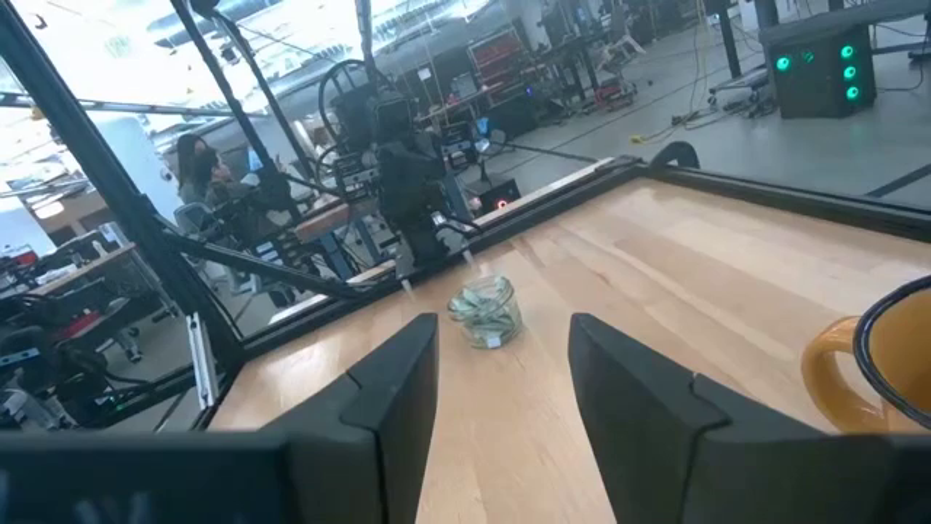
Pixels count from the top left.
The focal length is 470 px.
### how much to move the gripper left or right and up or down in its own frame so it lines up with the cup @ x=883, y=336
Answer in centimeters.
right by 16 cm, down by 4 cm

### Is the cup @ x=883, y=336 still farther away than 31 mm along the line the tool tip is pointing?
yes

